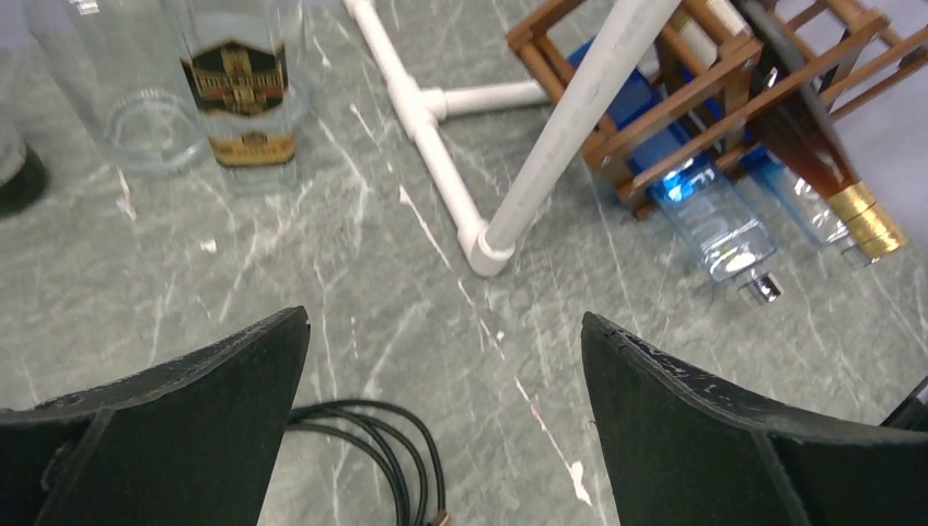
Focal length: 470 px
On the horizontal axis of the image, the dark wine bottle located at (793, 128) is positioned relative to the gripper on the right.
Increasing the gripper's distance from the gold cap located at (874, 230) requires a lateral move to the left.
Vertical direction of the dark wine bottle from the gold cap located at (874, 230) in the frame: up
